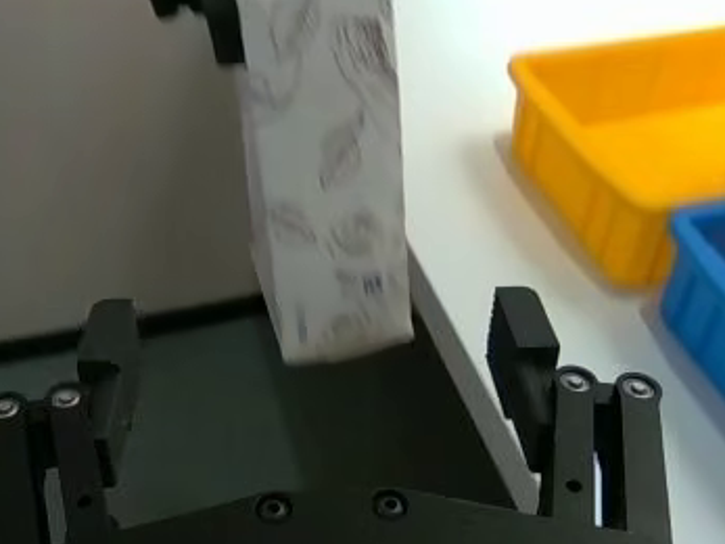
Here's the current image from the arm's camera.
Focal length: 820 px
| the spot at pixel (5, 183) camera range | 1.129 meters |
| sensor-to-spot at pixel (349, 118) distance | 0.192 meters |
| depth of the spot at pixel (226, 275) | 1.360 meters |
| distant one of the spot at pixel (377, 450), the spot at pixel (575, 233) | the spot at pixel (377, 450) |
| the spot at pixel (161, 24) depth (from camera) | 1.026 meters |
| the spot at pixel (26, 335) z-depth | 1.346 meters |
